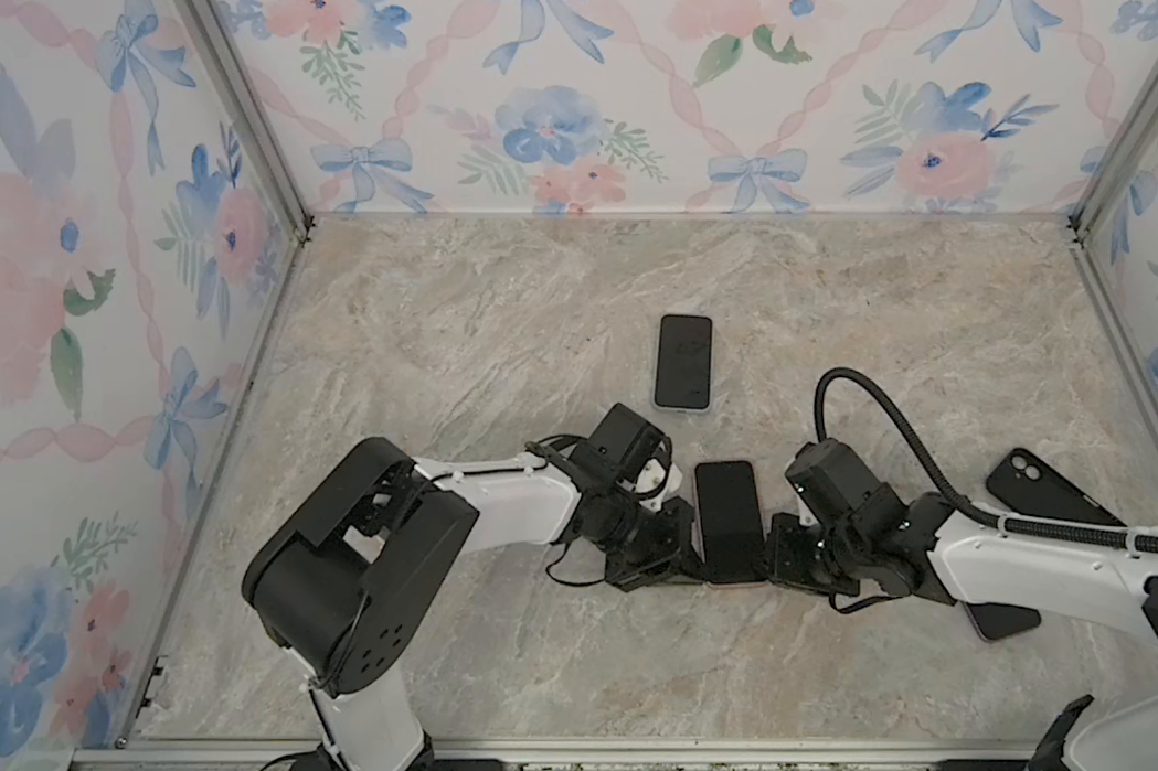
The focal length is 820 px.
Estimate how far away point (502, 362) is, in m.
1.071
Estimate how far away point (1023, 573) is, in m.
0.567
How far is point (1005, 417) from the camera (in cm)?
102.5
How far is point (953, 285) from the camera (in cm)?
116.1
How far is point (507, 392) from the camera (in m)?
1.047
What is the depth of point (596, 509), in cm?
66.9
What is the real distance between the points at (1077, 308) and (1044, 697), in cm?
53.5
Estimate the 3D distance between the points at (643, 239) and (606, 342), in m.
0.190
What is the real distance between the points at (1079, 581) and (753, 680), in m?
0.402
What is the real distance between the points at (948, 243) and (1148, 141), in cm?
28.6
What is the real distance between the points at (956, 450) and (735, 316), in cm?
32.6
